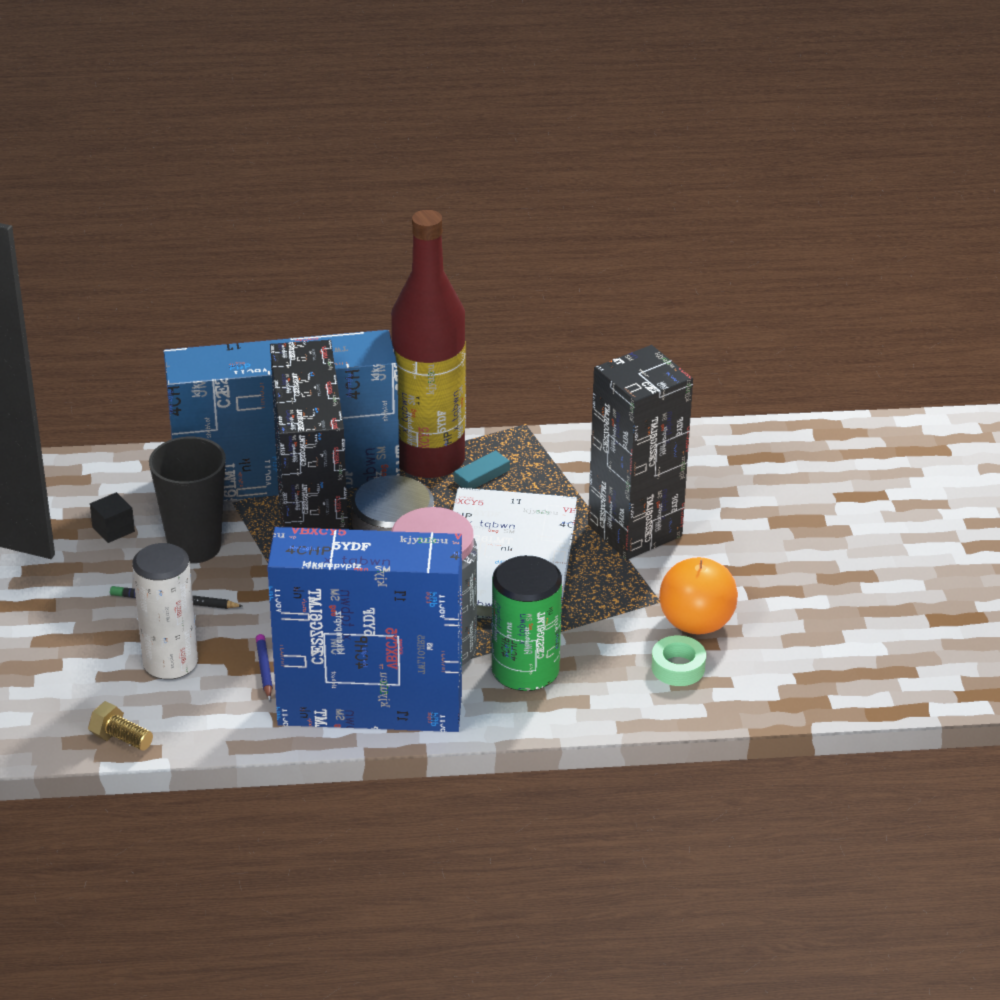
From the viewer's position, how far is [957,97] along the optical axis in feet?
15.418

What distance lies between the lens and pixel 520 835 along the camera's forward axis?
3233 millimetres

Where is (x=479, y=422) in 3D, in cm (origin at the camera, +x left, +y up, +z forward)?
(3.1, 11.9, 391.1)

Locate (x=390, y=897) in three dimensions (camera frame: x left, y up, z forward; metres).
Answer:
(0.135, -0.491, 3.149)

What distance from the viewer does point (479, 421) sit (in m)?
3.913

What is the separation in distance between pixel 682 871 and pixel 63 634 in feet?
3.281

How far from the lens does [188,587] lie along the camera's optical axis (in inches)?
94.74

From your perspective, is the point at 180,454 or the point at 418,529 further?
the point at 180,454

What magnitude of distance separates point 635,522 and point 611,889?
2.437 ft

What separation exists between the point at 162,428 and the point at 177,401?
132.0 centimetres

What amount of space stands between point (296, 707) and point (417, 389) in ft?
1.334

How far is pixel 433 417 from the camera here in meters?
2.659

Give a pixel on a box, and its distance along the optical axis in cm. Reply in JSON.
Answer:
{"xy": [639, 451], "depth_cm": 252.3}

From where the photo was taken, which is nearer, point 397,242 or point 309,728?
point 309,728

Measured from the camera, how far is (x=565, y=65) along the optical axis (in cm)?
478.0

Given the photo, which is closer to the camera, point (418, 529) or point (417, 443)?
point (418, 529)

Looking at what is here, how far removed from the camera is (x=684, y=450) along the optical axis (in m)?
2.562

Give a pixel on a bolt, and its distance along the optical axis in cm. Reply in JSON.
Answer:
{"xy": [118, 727], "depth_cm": 237.7}

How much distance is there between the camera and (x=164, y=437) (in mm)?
3874
